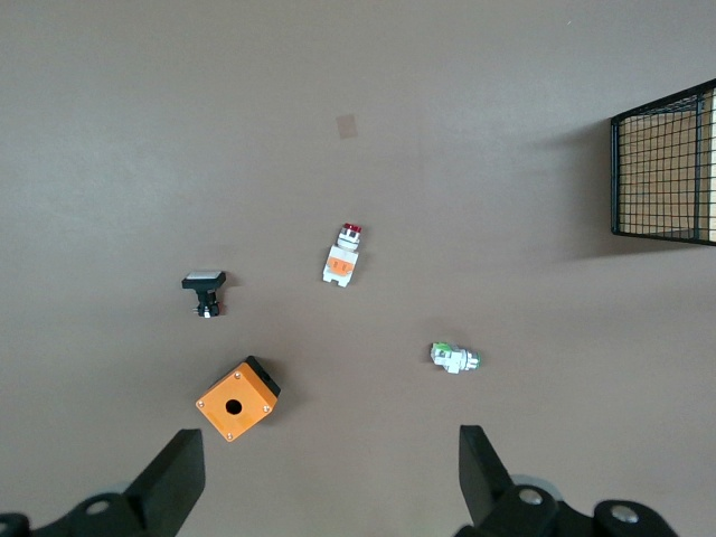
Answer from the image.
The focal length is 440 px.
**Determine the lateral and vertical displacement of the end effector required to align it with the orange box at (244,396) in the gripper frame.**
144 millimeters left; 134 millimeters down

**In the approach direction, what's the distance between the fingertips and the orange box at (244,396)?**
approximately 391 millimeters

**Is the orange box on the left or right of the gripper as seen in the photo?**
left

